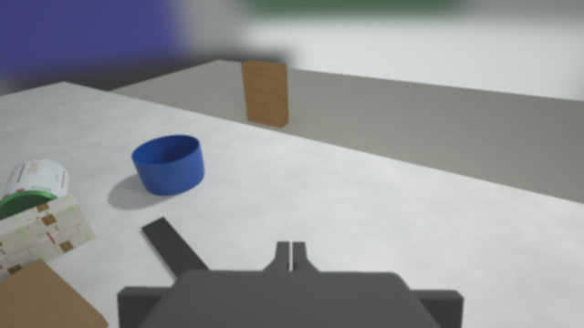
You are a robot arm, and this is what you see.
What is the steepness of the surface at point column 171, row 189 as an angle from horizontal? approx. 83 degrees
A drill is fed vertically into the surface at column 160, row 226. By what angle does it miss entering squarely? approx. 0 degrees
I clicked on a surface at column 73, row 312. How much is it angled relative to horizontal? approx. 0 degrees
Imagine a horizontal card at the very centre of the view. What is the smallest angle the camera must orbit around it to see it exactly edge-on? approx. 32 degrees
